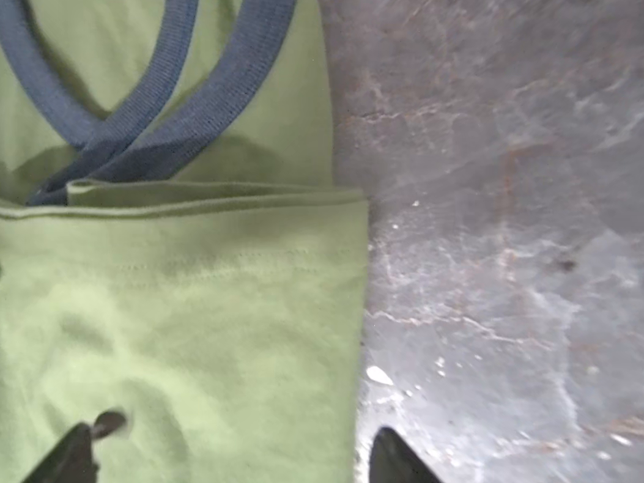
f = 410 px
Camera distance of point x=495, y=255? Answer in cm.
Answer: 15.8
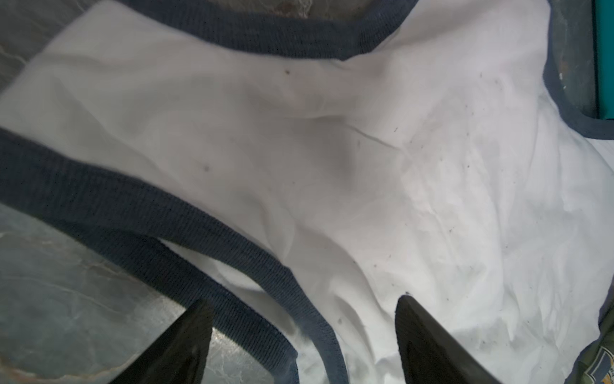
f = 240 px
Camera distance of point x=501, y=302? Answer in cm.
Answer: 25.0
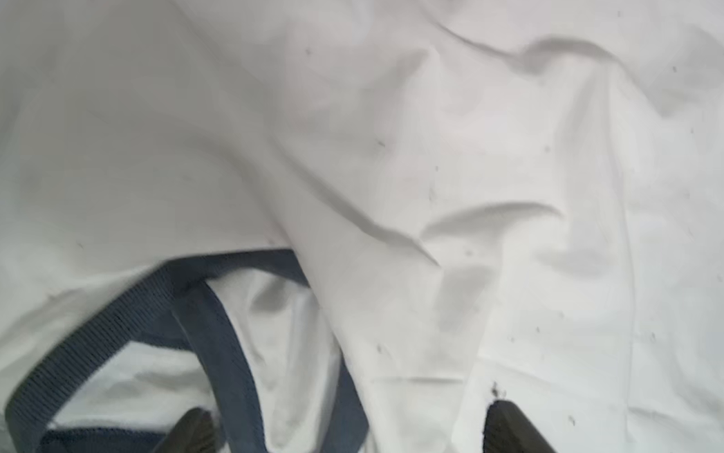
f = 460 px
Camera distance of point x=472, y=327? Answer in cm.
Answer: 24.6
